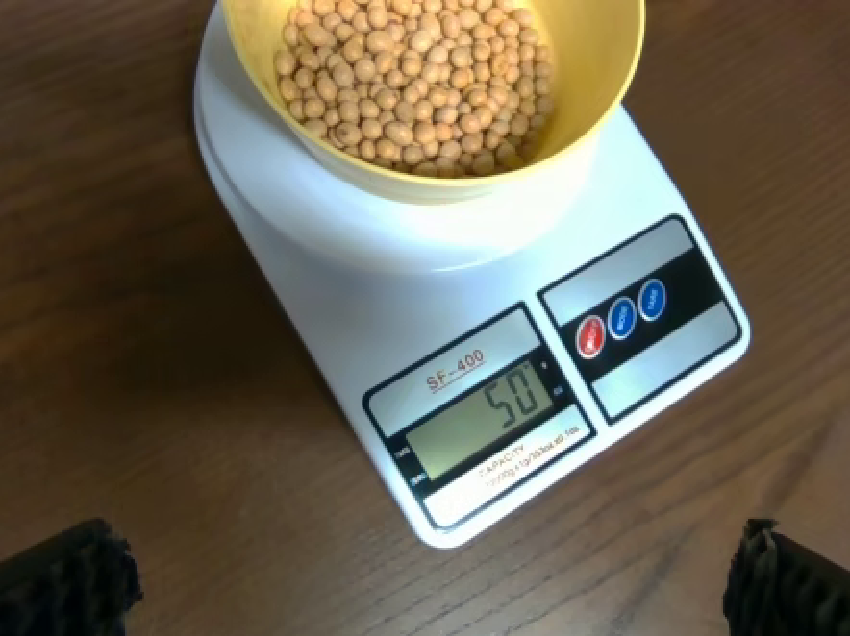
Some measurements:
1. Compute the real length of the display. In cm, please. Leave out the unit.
5.0
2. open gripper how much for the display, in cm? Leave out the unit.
1.8
